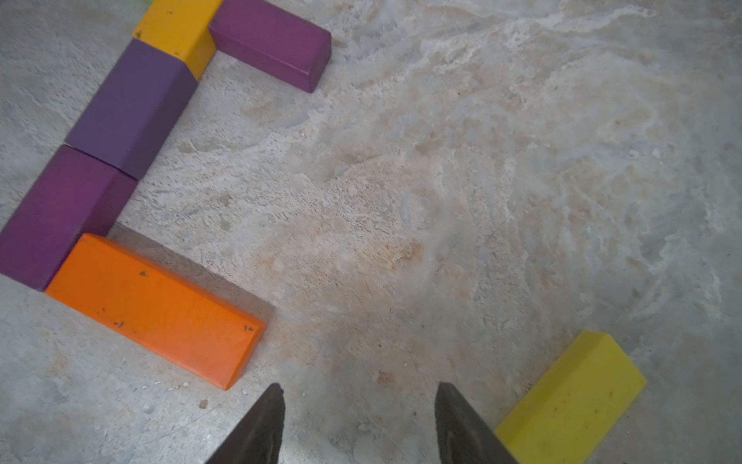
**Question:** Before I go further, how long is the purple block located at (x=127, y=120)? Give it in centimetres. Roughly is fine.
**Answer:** 6 cm

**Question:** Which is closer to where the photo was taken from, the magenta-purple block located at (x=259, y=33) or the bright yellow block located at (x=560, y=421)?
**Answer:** the bright yellow block

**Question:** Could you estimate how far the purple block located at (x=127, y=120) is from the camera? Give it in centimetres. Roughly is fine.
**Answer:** 13 cm

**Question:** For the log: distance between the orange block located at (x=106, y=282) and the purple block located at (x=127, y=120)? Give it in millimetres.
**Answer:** 76 mm

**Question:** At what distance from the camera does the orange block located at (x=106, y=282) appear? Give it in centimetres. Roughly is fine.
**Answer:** 12 cm

